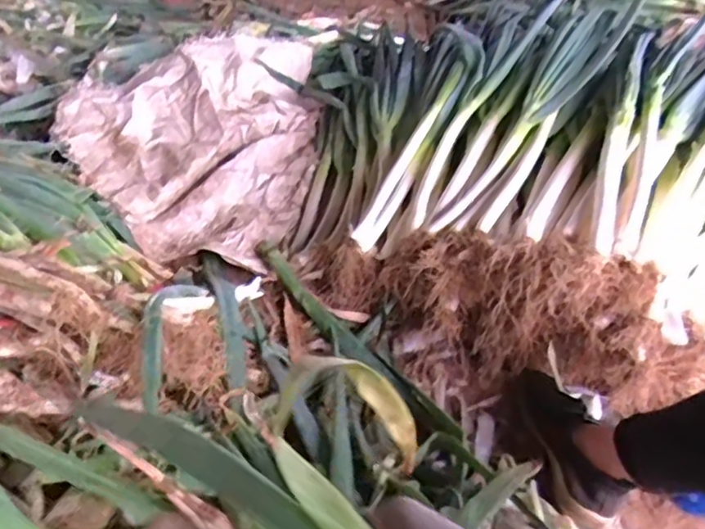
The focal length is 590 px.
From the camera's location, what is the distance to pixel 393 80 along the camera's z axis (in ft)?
4.457

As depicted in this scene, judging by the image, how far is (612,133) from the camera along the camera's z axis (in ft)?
3.121

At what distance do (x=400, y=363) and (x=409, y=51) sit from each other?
0.879 metres

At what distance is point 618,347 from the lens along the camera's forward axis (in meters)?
0.810

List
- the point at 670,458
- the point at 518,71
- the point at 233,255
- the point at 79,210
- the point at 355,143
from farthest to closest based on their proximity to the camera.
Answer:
1. the point at 355,143
2. the point at 518,71
3. the point at 233,255
4. the point at 79,210
5. the point at 670,458

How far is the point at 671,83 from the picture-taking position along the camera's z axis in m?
1.061

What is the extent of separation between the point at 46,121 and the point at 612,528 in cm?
138.3

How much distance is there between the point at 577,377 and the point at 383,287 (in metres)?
0.341

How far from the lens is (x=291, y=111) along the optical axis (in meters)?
1.454

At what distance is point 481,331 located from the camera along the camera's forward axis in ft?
3.071

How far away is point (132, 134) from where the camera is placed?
1328mm

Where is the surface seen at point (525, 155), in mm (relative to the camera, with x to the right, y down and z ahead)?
(310, -196, 1067)

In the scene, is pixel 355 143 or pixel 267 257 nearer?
pixel 267 257

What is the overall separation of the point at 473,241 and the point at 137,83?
93.1 cm

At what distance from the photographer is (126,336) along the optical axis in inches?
26.74

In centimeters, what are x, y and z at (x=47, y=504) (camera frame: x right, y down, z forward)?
(-35.2, 27.7, 68.8)

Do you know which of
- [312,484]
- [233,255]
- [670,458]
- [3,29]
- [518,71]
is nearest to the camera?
[312,484]

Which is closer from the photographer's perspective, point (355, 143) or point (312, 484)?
point (312, 484)

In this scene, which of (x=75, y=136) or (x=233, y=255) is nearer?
(x=233, y=255)

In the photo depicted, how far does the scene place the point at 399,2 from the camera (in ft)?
7.217

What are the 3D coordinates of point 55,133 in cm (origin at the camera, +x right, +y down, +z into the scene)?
(-62.7, -27.7, 125.5)

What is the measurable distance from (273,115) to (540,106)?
0.619 m

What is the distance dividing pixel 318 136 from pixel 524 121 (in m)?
0.539
